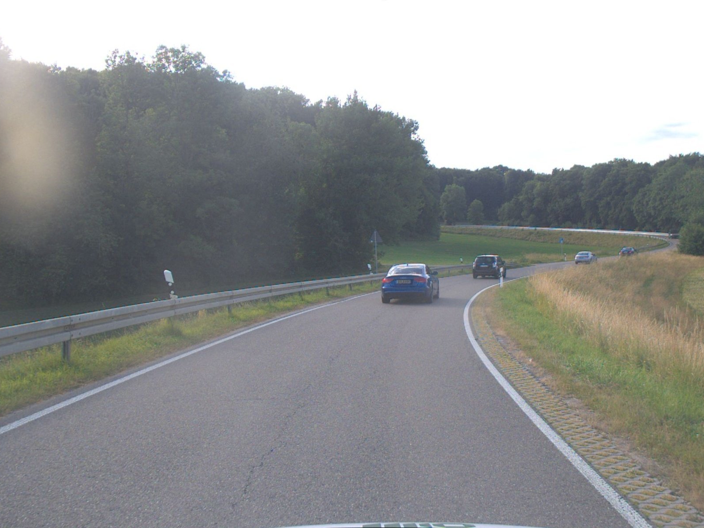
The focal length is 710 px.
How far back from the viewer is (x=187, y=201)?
72662 mm

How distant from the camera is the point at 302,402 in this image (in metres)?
7.91

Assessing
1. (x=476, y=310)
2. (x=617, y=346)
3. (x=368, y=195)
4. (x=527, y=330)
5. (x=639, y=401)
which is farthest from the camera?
(x=368, y=195)

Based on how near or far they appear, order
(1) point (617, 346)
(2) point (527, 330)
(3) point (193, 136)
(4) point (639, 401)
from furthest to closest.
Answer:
(3) point (193, 136) > (2) point (527, 330) > (1) point (617, 346) > (4) point (639, 401)

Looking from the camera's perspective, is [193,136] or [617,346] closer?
[617,346]

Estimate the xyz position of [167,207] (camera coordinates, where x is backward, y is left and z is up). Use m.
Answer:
(-74.58, 19.08, 5.54)

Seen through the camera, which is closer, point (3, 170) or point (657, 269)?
point (3, 170)

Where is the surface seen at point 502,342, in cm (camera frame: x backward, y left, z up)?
(-1418, -302, -151)

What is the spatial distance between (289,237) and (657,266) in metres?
38.6

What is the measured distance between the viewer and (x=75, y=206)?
64380mm

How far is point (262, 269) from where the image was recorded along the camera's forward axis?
75.3m

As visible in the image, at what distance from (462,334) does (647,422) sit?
28.4 ft

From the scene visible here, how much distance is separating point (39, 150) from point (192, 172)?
13.6 metres

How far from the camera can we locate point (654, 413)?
23.8ft

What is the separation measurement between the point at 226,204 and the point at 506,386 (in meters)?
63.0

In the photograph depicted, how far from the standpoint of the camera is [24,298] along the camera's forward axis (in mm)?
63461

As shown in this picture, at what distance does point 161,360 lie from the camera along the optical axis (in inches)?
448

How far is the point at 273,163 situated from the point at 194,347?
61.4 metres

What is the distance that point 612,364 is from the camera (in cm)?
1057

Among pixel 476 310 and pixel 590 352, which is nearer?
pixel 590 352

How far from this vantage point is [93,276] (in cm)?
6383

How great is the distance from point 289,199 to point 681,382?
66.8m

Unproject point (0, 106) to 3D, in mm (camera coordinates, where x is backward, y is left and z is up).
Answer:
(-67941, 32902, 14091)
